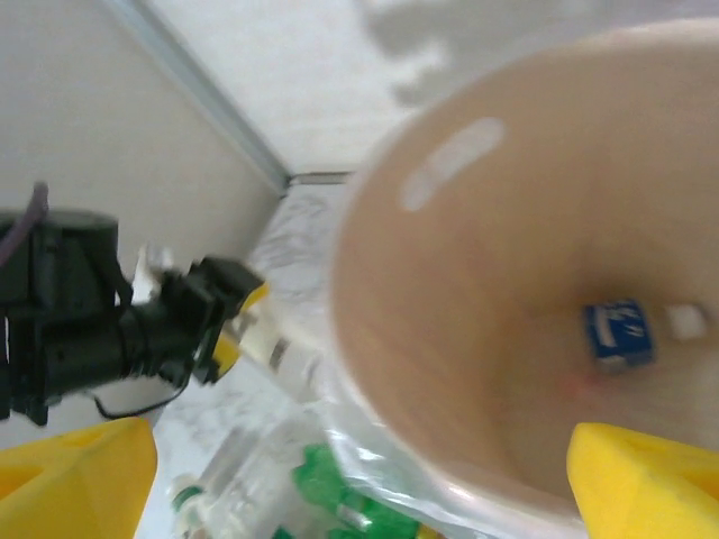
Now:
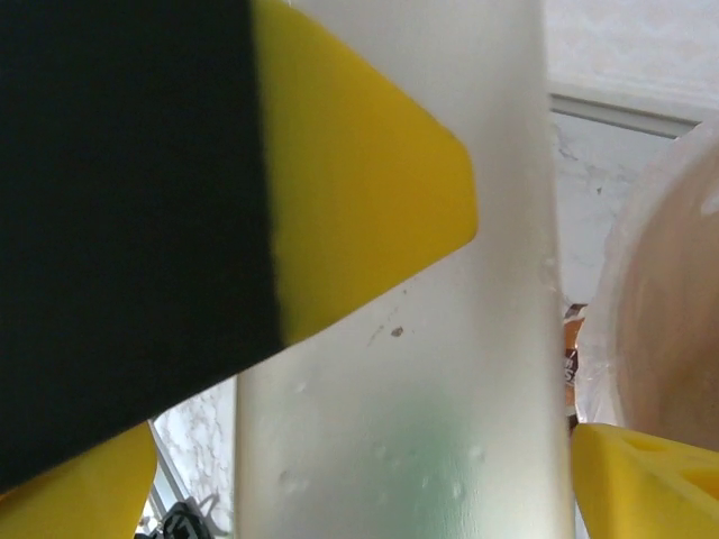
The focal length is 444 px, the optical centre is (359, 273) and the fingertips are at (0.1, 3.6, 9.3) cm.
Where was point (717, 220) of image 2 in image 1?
[426, 214]
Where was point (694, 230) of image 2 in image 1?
[407, 222]
